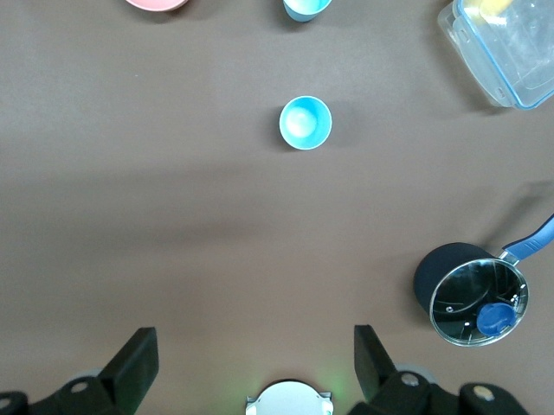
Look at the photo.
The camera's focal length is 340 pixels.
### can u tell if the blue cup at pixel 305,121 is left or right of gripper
Right.

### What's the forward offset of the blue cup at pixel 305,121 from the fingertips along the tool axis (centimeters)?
41.1 centimeters.

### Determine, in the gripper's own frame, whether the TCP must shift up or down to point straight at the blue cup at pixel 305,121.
Up.

